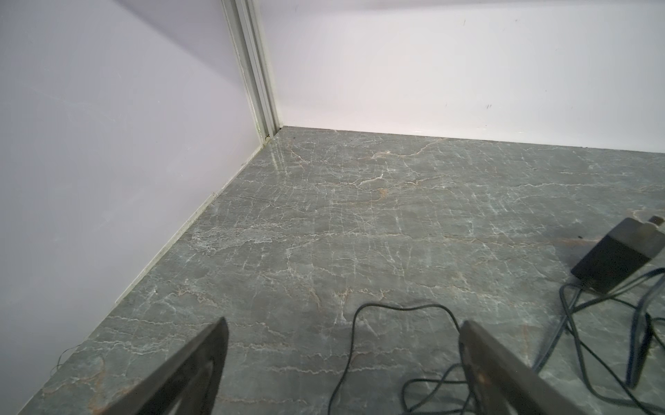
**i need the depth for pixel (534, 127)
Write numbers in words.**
thirty-eight centimetres

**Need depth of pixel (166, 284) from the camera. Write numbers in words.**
twenty-three centimetres

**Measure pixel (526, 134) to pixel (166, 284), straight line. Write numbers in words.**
fifty-three centimetres

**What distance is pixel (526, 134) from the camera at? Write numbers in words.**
thirty-eight centimetres

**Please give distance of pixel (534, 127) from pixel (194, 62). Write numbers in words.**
fifty-two centimetres

